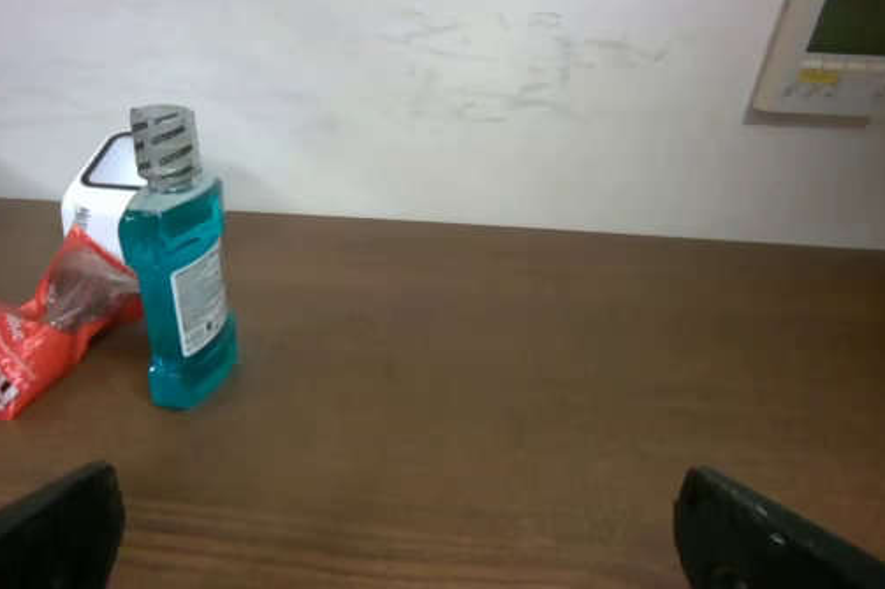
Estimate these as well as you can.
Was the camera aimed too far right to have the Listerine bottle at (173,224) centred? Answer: yes
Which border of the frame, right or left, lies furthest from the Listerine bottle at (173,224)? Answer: right
